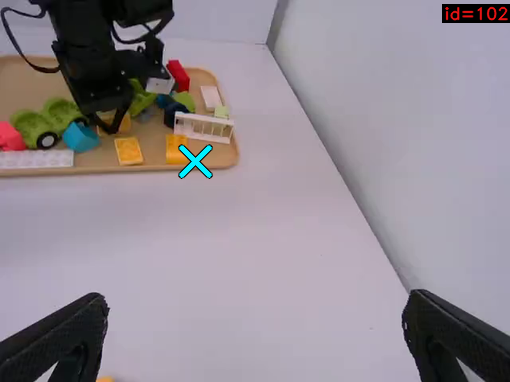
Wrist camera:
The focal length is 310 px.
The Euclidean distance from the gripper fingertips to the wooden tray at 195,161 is 425 mm.
